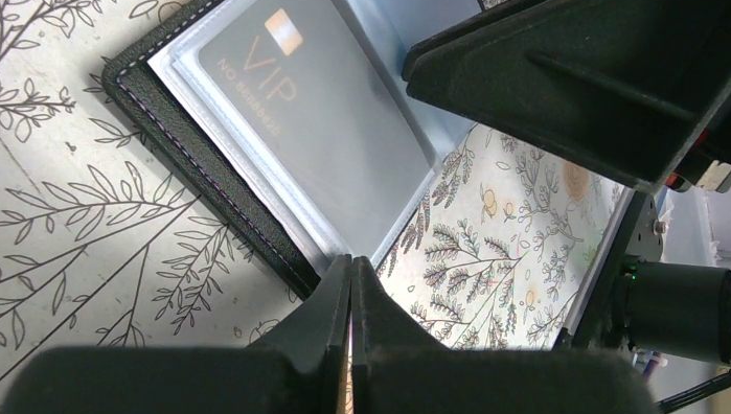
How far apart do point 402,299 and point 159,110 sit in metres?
0.114

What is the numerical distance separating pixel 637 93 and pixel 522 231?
12.7 cm

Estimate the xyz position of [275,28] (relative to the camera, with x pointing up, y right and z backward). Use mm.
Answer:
(50, -25, -126)

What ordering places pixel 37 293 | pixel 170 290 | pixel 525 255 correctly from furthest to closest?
pixel 525 255, pixel 170 290, pixel 37 293

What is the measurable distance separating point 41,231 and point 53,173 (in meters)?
0.013

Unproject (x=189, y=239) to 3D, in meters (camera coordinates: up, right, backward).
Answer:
(-0.009, -0.047, -0.120)

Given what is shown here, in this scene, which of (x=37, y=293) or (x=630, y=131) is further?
(x=630, y=131)

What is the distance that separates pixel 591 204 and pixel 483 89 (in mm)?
218

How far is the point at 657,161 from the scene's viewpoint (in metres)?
0.133

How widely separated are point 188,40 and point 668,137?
13.5 cm

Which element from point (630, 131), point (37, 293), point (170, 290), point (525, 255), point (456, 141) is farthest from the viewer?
point (525, 255)

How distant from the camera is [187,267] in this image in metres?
0.120

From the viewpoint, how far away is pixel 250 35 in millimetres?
121

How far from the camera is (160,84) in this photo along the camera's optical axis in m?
0.105

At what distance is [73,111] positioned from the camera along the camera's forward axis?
10.1 cm

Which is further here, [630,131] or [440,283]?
[440,283]

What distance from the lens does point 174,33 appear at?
0.108 meters

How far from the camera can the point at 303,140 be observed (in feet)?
0.439

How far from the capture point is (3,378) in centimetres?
9.3

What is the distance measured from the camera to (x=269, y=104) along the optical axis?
12.5 cm

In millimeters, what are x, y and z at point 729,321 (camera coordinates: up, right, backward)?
(-69, 218, -270)

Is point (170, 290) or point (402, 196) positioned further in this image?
point (402, 196)
